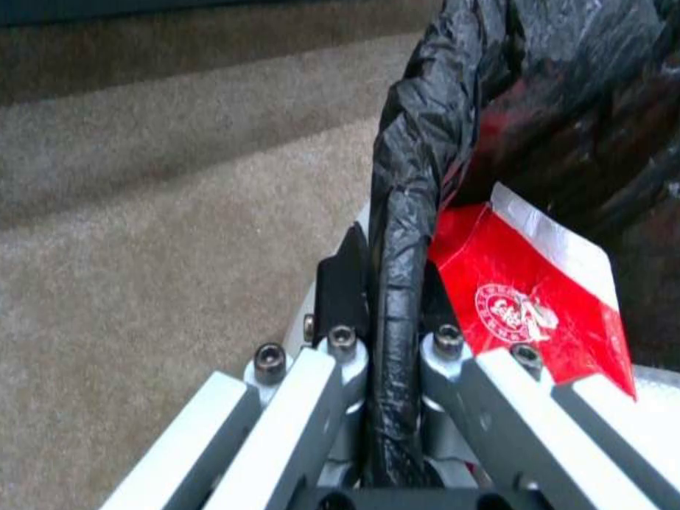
- How much distance separates the camera from point x=585, y=357, in mm?
- about 191 millimeters
- From the camera, how far is point x=213, y=324, in mm?
- about 406 millimeters
- Work out how far point x=381, y=32 is from the camera's viewpoint. Report lengths in mm.
- about 670 millimeters
